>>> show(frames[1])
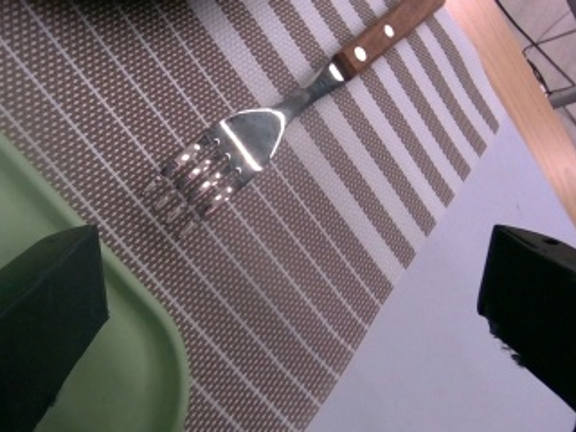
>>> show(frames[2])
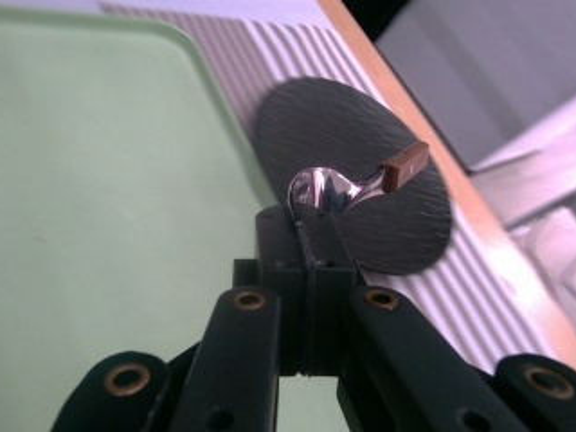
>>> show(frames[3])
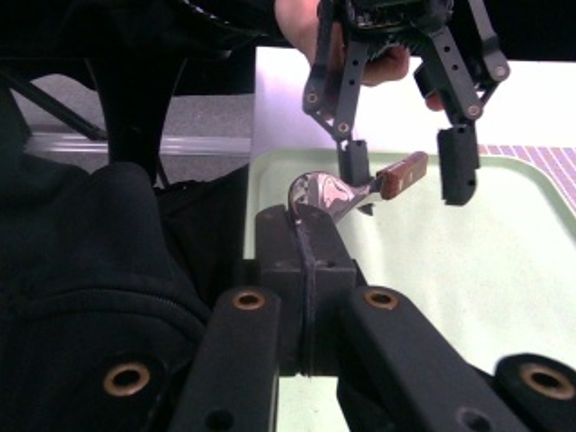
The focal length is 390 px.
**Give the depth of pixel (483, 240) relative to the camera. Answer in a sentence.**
Seen from the camera, pixel (483, 240) lies at a depth of 32.2 centimetres.

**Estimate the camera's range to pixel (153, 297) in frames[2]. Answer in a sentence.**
The estimated depth of pixel (153, 297) in frames[2] from the camera is 22.1 centimetres.

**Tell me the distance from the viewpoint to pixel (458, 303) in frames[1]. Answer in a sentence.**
The camera is separated from pixel (458, 303) in frames[1] by 20.6 centimetres.

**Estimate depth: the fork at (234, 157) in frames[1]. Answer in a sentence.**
Measured from the camera, the fork at (234, 157) in frames[1] is 14.1 centimetres away.

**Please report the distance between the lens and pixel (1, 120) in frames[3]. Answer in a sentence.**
The scene depth at pixel (1, 120) in frames[3] is 28.1 centimetres.

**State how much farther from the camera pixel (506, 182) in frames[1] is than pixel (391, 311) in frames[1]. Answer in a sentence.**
Measured from the camera, pixel (506, 182) in frames[1] sits behind pixel (391, 311) in frames[1] by 6.8 centimetres.

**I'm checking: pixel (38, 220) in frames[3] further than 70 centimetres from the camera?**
no

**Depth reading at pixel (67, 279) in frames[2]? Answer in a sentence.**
The estimated depth of pixel (67, 279) in frames[2] from the camera is 20.2 centimetres.

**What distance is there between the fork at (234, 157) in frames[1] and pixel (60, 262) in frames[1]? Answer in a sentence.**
The estimated distance from pixel (60, 262) in frames[1] to the fork at (234, 157) in frames[1] is 8.2 centimetres.

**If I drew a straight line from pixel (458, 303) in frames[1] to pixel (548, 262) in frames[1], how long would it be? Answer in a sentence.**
The real-world distance between pixel (458, 303) in frames[1] and pixel (548, 262) in frames[1] is approximately 13.5 centimetres.

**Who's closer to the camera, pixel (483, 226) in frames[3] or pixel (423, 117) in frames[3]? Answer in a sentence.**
Comparing pixel (483, 226) in frames[3] with pixel (423, 117) in frames[3], the nearer to the camera is pixel (483, 226) in frames[3].

